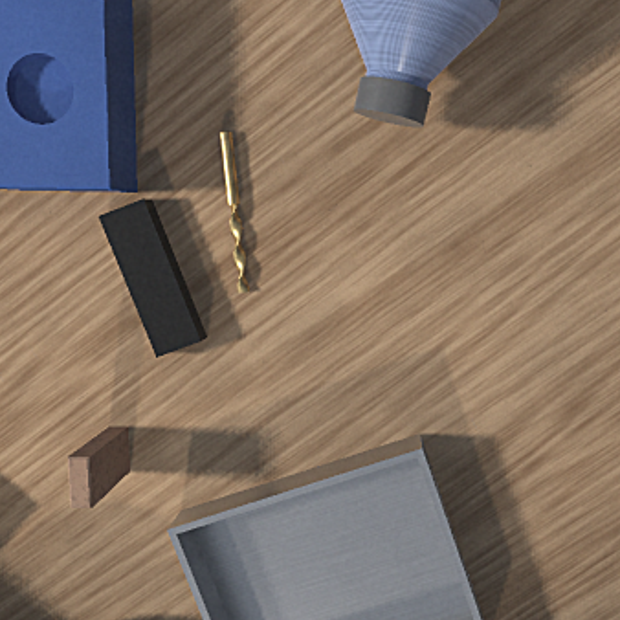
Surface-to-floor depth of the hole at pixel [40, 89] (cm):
0.8
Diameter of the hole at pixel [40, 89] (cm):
2.9
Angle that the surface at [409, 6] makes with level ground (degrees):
34
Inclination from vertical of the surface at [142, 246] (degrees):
90
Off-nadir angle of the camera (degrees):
9
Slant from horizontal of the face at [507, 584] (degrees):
0
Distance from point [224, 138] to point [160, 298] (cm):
7.9
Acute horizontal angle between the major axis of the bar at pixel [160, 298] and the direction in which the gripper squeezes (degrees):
68
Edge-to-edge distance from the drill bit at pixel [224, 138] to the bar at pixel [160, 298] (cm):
2.3
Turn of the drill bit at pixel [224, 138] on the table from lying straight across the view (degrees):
84
